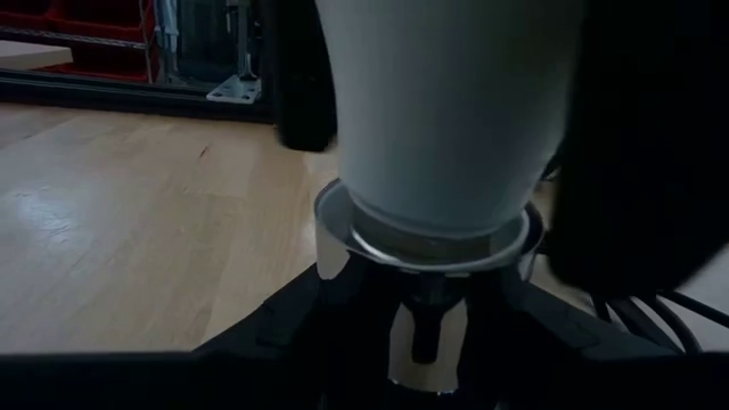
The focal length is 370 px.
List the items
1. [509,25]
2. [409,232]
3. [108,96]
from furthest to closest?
[108,96]
[409,232]
[509,25]

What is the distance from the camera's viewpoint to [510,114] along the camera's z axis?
0.057 meters

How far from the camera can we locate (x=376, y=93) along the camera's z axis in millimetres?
61

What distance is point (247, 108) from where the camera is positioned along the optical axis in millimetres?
461

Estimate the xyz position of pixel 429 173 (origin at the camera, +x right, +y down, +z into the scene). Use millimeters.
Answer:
(11, -6, 65)

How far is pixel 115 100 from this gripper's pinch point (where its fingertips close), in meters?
0.501

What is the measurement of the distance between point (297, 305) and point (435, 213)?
3.3 cm

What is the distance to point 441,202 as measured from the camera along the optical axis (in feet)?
0.222

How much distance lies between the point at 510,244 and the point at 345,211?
0.035 m

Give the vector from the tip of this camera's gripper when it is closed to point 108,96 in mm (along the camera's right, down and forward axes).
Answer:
(-332, -159, 344)

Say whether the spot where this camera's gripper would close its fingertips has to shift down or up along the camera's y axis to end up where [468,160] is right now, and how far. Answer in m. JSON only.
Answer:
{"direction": "up", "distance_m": 0.027}

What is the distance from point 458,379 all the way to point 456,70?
6.6cm

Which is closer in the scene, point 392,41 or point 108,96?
point 392,41

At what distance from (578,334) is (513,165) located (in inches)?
1.21

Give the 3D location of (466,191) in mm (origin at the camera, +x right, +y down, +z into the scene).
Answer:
(18, -3, 66)

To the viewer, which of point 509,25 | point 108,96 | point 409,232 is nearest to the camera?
point 509,25

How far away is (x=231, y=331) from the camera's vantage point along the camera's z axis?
6.3cm

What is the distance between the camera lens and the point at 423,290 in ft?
0.247

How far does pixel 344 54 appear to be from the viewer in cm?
6.0

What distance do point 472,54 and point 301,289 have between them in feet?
0.188

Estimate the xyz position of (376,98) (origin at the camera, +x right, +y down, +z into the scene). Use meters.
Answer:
(0.001, -0.018, 0.061)

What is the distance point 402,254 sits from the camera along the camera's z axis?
74 millimetres

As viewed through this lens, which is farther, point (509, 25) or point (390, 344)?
point (390, 344)

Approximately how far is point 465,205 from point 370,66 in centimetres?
3.0

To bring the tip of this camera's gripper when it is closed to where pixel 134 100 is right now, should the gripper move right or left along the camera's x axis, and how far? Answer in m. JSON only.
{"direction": "left", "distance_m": 0.302}

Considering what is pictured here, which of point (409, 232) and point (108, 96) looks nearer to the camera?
point (409, 232)

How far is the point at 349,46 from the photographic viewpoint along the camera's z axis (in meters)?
0.059
